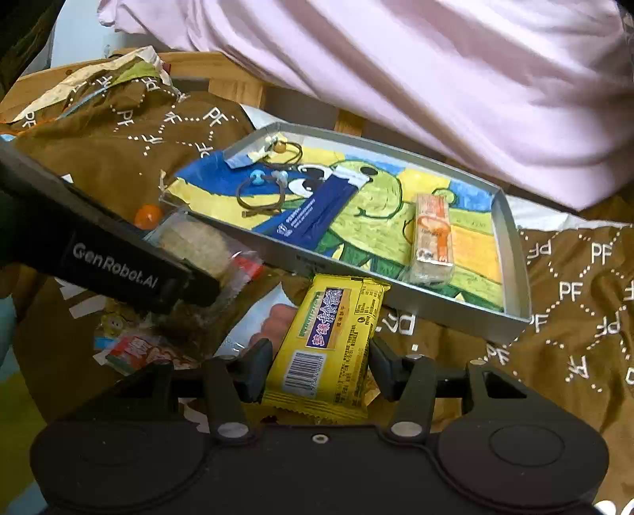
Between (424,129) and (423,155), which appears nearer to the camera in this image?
(424,129)

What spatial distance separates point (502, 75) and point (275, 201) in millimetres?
408

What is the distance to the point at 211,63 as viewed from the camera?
0.419 meters

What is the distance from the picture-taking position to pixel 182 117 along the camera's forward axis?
13.94 inches

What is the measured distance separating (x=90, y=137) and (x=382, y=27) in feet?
1.429

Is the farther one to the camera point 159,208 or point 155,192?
point 155,192

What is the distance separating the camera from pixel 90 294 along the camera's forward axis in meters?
0.168

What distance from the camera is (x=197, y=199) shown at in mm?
286

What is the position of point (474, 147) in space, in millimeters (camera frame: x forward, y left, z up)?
(351, -218, 179)

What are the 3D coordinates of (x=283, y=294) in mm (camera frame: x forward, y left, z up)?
(236, 30, -17)

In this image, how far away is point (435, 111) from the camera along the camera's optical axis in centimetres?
34.2

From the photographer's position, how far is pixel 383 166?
1.284 feet

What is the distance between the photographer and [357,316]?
156 millimetres

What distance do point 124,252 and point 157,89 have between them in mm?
429

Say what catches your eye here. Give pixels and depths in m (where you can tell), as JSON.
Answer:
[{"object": "yellow foil snack packet", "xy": [321, 349], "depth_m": 0.141}, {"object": "crumpled red-and-white wrapper", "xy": [135, 351], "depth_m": 0.158}, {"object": "clear-wrapped pale round cake", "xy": [194, 246]}]

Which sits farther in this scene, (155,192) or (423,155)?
(423,155)

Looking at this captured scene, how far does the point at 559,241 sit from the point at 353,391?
32.9 centimetres

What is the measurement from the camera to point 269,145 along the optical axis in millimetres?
386
